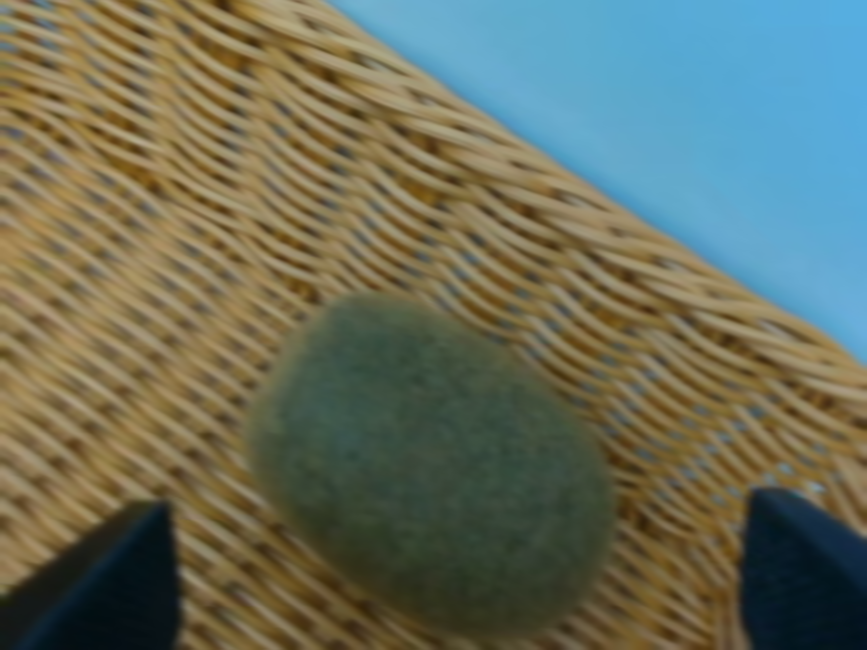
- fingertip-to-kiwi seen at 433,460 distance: 3.1cm.
